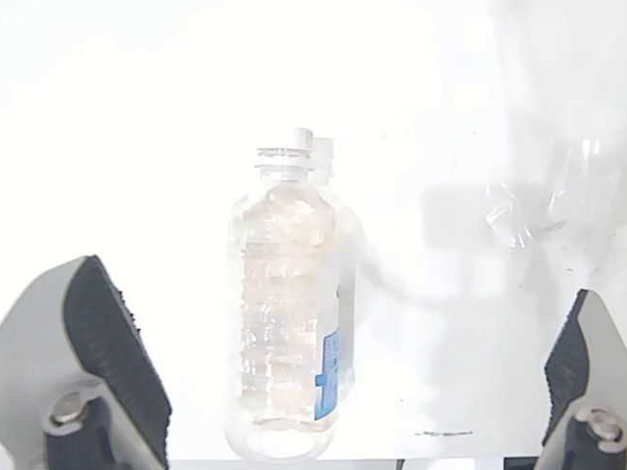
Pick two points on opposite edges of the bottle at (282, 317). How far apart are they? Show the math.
True size ≈ 17.2 cm
Endpoints: (281, 460), (285, 134)
Apparent size = √((285 − 281)² + (460 − 134)²) = 326 px
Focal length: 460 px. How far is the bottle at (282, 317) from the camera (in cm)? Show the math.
Distance = focal length × true size / apparent size = 460 × 17.2 / 326 = 24.3 cm
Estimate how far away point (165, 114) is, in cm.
28.3
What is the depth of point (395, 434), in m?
0.306
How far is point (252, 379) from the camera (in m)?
0.250
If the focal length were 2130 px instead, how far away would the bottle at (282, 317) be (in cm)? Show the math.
Distance = focal length × true size / apparent size = 2130 × 17.2 / 326 = 112.4 cm
